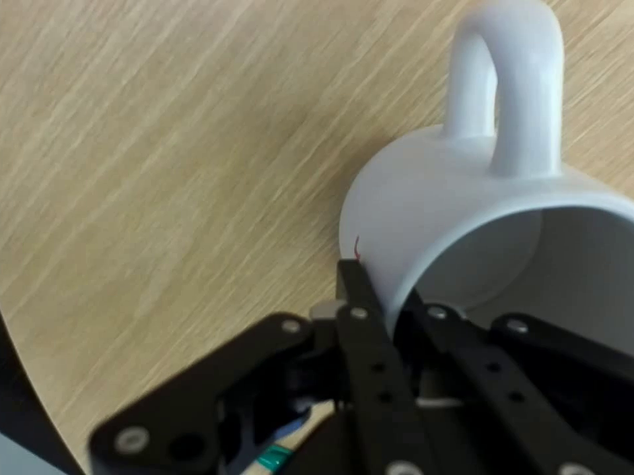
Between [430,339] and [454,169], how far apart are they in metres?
0.055

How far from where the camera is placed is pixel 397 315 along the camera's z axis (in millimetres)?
139

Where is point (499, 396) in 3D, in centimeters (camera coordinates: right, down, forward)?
(3.3, 2.9, 9.1)

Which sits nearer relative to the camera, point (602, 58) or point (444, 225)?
point (444, 225)

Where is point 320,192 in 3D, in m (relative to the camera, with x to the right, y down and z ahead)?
(0.001, -0.022, 0.233)

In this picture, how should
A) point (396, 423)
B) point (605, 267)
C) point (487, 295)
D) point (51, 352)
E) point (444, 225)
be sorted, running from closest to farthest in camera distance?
1. point (396, 423)
2. point (444, 225)
3. point (605, 267)
4. point (487, 295)
5. point (51, 352)

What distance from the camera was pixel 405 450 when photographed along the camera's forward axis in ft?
0.243

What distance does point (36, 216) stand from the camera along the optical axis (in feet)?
0.778

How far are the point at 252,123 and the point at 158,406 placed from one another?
0.511 ft

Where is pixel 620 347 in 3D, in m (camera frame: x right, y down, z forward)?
(0.097, 0.036, 0.164)

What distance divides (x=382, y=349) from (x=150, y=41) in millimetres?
173

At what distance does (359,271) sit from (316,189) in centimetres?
8.4

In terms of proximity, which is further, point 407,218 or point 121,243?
point 121,243

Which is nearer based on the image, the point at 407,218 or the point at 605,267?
the point at 407,218

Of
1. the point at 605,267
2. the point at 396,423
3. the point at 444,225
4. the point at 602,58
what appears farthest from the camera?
the point at 602,58

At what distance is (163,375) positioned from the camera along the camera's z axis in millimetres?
274

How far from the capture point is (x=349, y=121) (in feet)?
0.722

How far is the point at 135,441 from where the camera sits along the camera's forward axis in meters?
0.081

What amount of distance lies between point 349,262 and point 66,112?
15.4 centimetres

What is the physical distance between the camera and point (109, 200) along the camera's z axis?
9.22 inches

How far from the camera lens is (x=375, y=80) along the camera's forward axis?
214 millimetres

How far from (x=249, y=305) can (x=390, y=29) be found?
14.9 cm

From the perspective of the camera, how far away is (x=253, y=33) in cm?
20.6
